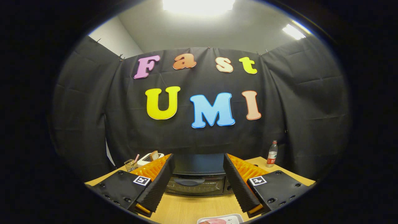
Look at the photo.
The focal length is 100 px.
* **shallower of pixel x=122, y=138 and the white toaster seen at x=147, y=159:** The white toaster seen at x=147, y=159.
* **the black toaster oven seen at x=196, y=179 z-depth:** 28.3 cm.
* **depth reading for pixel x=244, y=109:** 83.5 cm.
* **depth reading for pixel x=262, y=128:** 82.8 cm.
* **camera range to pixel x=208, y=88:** 84.4 cm.
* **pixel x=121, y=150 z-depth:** 69.4 cm.
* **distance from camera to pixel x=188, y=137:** 77.7 cm.
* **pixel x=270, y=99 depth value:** 83.0 cm.
